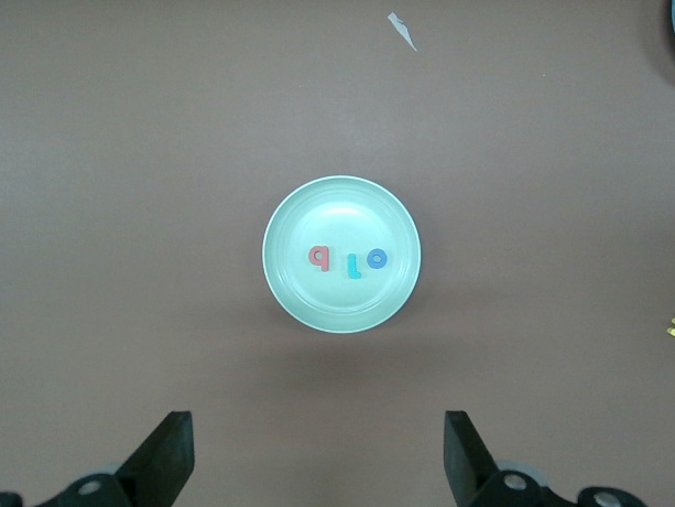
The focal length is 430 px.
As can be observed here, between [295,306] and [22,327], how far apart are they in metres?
0.378

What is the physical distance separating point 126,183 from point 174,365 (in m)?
0.249

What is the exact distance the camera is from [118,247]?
56.6 cm

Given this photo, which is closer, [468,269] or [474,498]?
[474,498]

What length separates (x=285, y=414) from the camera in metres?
0.580

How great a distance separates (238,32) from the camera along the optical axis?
0.532 metres

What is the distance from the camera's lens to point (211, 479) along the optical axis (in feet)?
1.948

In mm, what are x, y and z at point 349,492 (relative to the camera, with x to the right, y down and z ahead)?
(17, 333, 587)

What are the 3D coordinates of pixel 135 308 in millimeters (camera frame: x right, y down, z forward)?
(-269, 73, 573)

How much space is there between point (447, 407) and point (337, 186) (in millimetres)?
329

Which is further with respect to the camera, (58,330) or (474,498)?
(58,330)

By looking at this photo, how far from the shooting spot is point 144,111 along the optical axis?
54.7 centimetres

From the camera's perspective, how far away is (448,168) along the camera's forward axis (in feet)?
1.769

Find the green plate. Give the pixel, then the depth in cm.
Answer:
[294, 226], 54.6 cm

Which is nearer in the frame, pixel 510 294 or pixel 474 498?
pixel 474 498

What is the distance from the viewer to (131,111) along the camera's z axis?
1.796ft

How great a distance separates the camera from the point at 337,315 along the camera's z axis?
548mm

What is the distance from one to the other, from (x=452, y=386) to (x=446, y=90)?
0.383m
